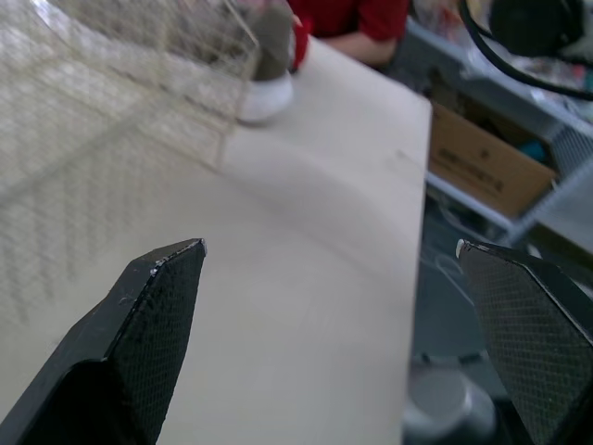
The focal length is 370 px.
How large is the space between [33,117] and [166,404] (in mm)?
280

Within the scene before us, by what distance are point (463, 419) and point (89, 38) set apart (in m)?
0.475

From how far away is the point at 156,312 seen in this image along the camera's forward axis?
6.9 centimetres

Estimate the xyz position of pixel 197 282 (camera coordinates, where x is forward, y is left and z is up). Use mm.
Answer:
(93, 25, -15)

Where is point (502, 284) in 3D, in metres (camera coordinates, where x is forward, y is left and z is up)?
(0.081, -0.046, -0.014)

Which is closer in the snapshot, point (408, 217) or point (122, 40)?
point (122, 40)

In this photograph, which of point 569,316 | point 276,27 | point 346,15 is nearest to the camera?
point 569,316

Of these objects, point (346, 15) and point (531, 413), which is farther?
point (346, 15)

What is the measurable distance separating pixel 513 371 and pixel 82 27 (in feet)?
1.136

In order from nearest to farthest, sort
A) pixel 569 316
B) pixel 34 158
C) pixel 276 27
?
1. pixel 569 316
2. pixel 34 158
3. pixel 276 27

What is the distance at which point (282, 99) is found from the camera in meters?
0.377

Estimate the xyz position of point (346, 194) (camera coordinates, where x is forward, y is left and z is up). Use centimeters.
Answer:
(36.3, -5.0, 2.8)

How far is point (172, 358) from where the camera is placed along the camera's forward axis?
0.077 meters

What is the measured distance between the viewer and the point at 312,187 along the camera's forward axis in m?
0.347

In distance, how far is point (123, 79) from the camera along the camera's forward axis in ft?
0.957

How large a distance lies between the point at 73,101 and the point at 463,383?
452 millimetres

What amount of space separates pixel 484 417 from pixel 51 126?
462 mm

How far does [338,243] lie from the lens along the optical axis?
30.7 cm

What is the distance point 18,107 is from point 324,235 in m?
0.252

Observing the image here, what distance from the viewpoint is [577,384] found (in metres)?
0.061

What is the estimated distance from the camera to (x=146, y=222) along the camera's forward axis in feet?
0.797

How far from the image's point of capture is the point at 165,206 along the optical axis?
0.260m

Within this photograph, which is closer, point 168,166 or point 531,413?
point 531,413
